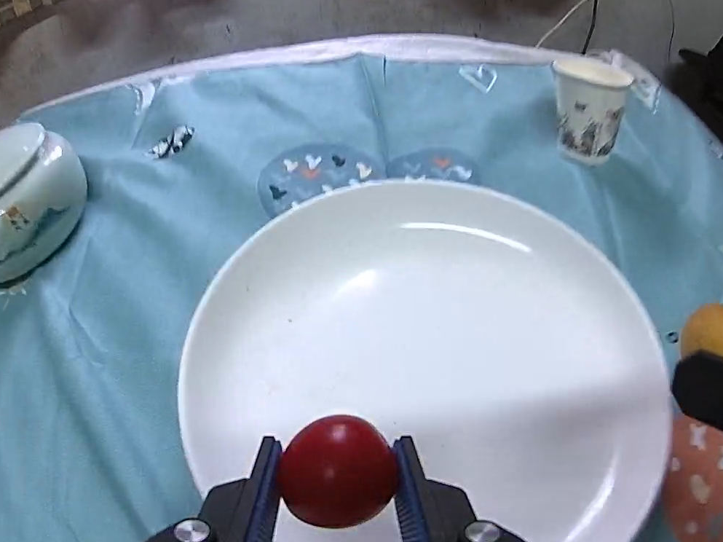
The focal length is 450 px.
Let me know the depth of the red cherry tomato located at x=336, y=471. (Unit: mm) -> 102
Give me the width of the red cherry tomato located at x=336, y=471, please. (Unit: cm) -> 3.0
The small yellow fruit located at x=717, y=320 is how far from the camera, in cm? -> 8.3
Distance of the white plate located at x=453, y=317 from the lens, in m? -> 0.251
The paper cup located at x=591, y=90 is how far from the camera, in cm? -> 27.4
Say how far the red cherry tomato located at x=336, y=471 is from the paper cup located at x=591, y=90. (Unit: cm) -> 34.8
